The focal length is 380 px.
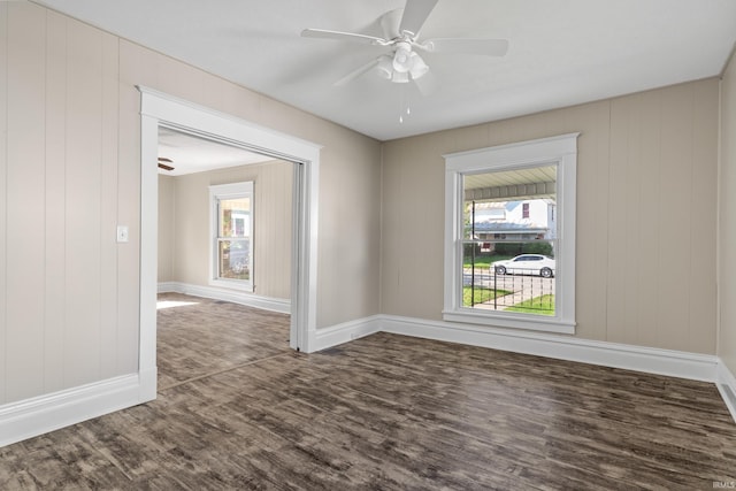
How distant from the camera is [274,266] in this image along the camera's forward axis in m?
6.78

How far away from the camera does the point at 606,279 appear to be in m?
3.82

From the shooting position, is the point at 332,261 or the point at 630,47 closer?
the point at 630,47

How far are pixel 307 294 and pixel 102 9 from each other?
9.68 ft

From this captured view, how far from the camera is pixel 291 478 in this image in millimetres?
1951

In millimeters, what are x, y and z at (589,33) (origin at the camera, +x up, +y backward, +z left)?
(1470, -2629, -1538)

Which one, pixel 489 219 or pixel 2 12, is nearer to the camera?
pixel 2 12

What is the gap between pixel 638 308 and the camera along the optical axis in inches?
143

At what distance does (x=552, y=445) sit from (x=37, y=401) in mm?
3177

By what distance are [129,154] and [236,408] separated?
2027mm

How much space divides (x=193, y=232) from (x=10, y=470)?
680 centimetres

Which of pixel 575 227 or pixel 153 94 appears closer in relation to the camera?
pixel 153 94

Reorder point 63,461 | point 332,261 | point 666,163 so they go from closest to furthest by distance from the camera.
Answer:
point 63,461
point 666,163
point 332,261

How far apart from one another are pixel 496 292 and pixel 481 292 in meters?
0.19

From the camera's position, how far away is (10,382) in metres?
2.27

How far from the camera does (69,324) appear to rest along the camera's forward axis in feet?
8.22

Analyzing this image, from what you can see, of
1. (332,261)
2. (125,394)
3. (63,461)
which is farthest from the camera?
(332,261)

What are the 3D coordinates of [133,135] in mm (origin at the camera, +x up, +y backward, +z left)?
(819, -2809, 1737)

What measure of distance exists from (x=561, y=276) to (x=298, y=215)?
296cm

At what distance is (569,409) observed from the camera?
277 centimetres

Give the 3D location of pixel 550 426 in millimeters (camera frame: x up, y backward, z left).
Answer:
(-1204, -2523, -1215)

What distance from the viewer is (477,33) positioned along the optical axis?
2629mm

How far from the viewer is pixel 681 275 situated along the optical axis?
346 cm
